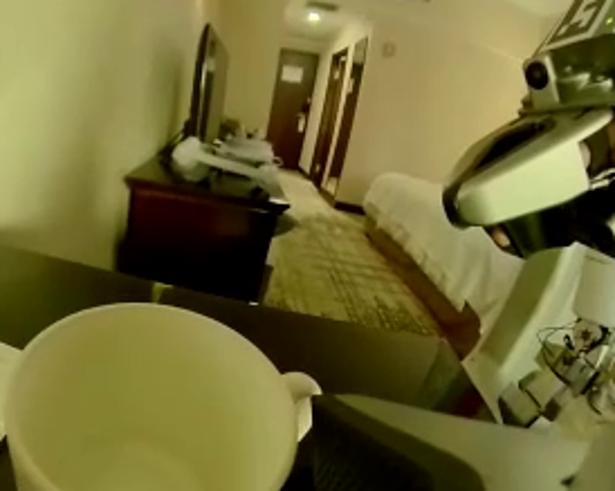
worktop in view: True
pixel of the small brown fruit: Small brown fruit not visible
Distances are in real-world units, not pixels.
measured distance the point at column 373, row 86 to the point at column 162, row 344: 13.7 ft
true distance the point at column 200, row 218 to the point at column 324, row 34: 12.8 ft
